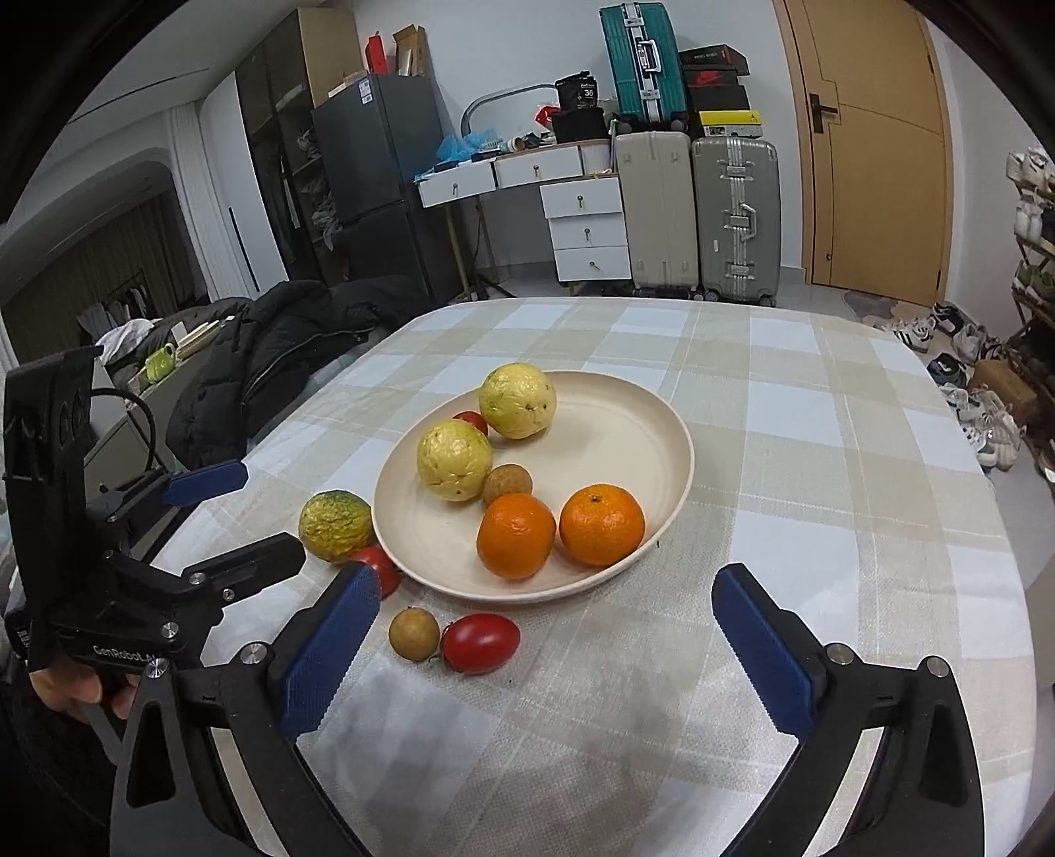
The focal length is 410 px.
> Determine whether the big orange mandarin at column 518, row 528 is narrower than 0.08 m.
Yes
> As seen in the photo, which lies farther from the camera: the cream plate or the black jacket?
I think the black jacket.
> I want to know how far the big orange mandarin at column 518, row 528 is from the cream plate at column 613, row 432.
My estimate is 0.130 m.
